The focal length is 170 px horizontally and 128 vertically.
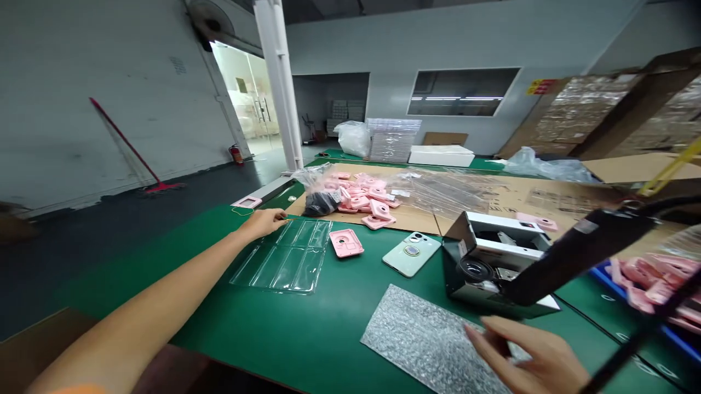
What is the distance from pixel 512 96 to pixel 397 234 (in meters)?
5.757

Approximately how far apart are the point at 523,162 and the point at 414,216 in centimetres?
108.1

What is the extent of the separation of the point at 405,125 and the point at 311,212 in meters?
0.971

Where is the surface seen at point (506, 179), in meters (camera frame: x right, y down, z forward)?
(0.915, -0.155, 0.955)

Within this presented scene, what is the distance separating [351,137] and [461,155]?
803mm

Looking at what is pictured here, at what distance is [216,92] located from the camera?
2600mm

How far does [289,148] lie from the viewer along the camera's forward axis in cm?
85.5

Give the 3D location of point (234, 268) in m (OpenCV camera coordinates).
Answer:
(-0.251, 0.209, 0.389)

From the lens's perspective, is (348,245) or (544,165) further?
(544,165)

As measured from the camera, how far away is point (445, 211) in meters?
0.583

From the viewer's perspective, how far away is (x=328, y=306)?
318 millimetres

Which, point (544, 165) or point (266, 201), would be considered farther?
point (544, 165)

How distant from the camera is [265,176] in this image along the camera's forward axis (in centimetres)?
433.4

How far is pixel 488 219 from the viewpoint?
353 millimetres

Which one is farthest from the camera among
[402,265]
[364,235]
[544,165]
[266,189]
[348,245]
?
[544,165]

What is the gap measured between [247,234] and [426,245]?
439mm

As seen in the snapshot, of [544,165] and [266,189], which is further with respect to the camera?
[544,165]

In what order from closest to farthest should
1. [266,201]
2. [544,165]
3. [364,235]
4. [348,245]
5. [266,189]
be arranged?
[348,245]
[364,235]
[266,201]
[266,189]
[544,165]

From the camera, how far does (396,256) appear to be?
41.5 cm

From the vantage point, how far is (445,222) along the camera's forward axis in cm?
55.4

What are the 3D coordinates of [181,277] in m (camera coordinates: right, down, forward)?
(-0.267, 0.168, 0.277)

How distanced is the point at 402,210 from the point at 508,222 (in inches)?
11.24

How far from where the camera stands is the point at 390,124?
1056 mm
